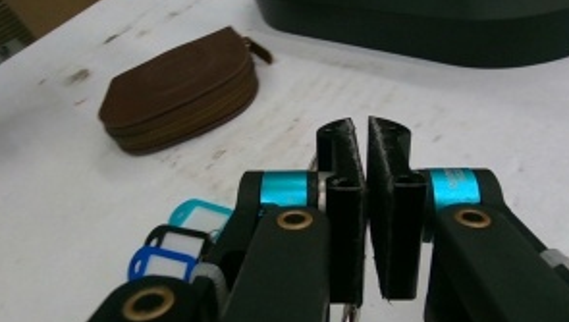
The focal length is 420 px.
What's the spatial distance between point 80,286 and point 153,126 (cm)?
10.0 cm
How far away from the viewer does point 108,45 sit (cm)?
45.4 cm
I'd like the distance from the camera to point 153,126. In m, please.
0.268 m
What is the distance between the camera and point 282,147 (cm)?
24.2 cm
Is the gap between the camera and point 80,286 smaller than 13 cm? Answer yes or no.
no
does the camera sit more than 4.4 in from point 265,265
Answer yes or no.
no
